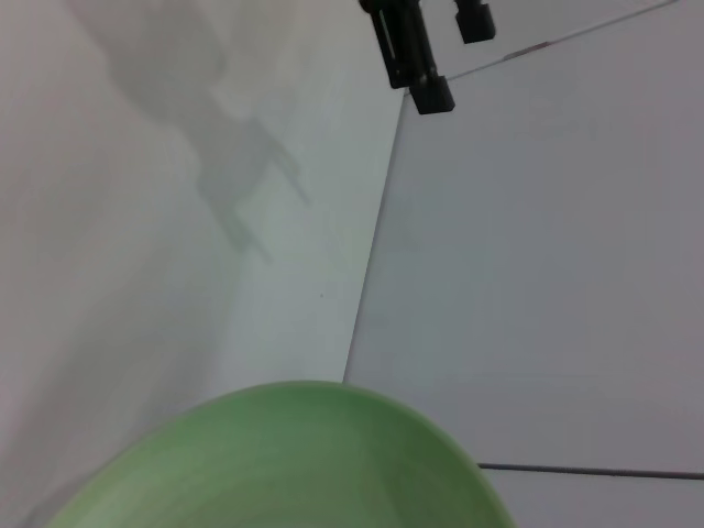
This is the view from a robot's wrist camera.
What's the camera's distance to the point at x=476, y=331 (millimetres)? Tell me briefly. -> The z-distance from the camera to the point at x=476, y=331 is 522 millimetres.
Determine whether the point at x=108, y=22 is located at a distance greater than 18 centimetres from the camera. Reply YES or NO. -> YES.
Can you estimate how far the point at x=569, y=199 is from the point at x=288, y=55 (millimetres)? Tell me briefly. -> distance from the point at x=288, y=55 to the point at x=569, y=199 is roughly 268 millimetres
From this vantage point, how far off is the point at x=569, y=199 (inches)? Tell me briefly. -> From the viewpoint of this photo, the point at x=569, y=199 is 20.9 inches away.
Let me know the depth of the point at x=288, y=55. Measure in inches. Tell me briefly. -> The depth of the point at x=288, y=55 is 22.9 inches.
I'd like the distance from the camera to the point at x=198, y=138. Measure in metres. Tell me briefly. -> In this image, the depth of the point at x=198, y=138 is roughly 0.485 metres.
